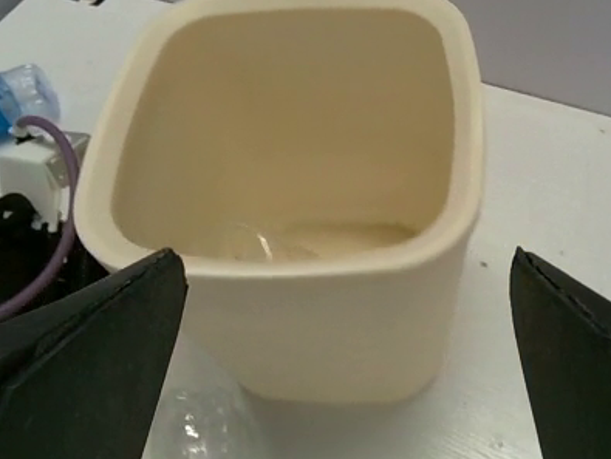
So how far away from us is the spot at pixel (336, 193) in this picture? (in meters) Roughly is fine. Approximately 0.55 meters.
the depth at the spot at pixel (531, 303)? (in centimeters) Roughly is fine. About 13 centimeters.
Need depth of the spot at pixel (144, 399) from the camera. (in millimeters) 131 millimeters, roughly.
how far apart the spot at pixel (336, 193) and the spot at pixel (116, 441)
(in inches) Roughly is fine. Approximately 17 inches.
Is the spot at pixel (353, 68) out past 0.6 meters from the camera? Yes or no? No.
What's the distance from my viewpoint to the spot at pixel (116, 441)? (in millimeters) Maybe 118 millimeters.
